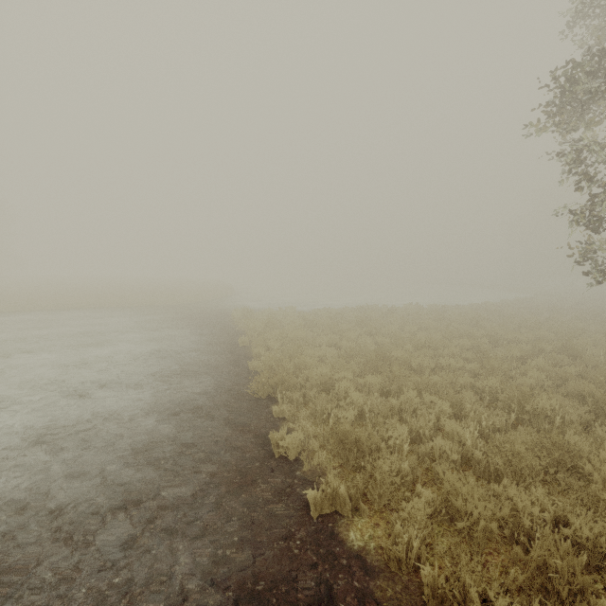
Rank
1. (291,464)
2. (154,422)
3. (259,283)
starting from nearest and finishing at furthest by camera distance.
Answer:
(291,464) → (154,422) → (259,283)

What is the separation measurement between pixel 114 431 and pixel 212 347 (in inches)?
219

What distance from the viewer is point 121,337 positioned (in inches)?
488

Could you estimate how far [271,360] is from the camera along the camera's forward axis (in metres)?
8.03

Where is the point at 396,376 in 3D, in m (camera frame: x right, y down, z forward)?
(2.06, 1.62, 6.71)

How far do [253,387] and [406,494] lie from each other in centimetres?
382

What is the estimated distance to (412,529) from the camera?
118 inches

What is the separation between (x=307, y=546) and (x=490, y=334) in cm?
1170

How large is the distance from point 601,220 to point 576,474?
5872 millimetres

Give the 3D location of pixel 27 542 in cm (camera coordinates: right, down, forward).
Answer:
(-298, 259, 328)

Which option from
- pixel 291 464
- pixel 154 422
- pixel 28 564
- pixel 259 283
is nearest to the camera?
pixel 28 564

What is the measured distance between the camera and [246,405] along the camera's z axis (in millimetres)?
6488

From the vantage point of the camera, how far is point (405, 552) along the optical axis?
9.94 feet

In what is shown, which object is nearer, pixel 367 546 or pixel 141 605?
pixel 141 605

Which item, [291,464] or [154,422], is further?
[154,422]

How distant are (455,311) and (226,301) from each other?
1718cm

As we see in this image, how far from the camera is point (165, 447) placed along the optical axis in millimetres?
4984

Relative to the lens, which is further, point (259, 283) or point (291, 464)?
point (259, 283)

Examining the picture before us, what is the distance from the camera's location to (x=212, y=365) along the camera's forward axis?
359 inches

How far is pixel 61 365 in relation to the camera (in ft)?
29.6
